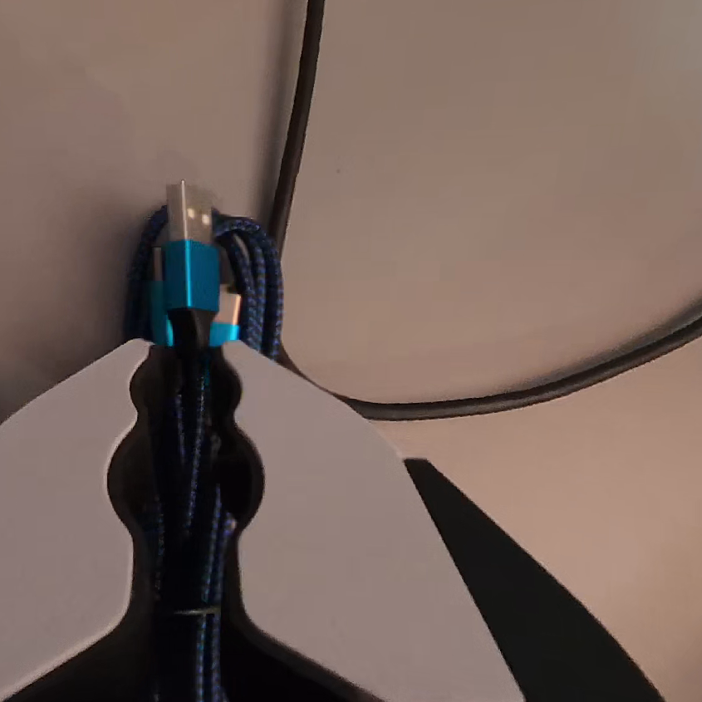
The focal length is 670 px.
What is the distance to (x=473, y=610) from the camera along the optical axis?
7.8 centimetres

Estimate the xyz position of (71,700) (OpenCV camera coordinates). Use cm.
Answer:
(-2.9, 3.6, 6.2)

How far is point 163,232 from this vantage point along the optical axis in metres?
0.152

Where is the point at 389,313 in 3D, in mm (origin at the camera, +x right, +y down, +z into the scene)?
(7, -9, 184)

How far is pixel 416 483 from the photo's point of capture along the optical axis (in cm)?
9.5

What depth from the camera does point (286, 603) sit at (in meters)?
0.073

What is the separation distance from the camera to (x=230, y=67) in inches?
6.75

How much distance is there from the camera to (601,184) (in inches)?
8.67

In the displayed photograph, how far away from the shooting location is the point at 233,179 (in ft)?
0.552

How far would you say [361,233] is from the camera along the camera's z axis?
0.601 feet

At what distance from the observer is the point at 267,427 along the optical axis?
0.102 metres
